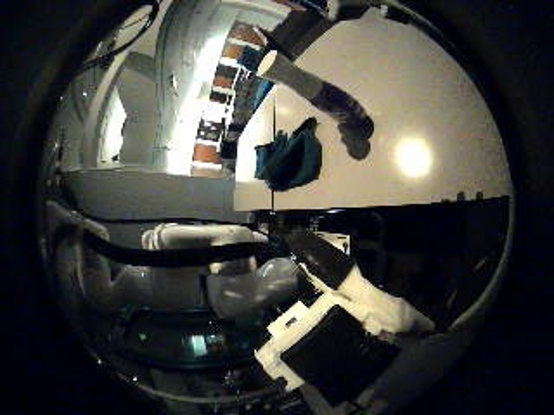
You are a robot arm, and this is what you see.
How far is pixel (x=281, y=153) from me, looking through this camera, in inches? 15.7 inches.
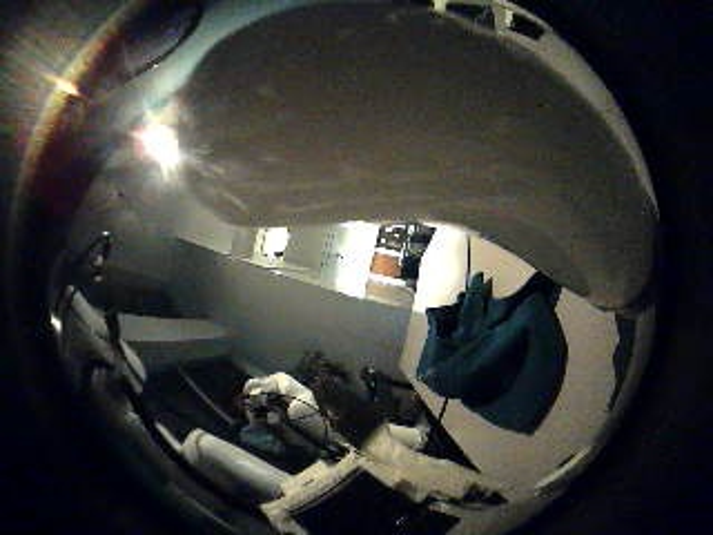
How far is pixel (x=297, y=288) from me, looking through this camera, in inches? 88.0 inches.
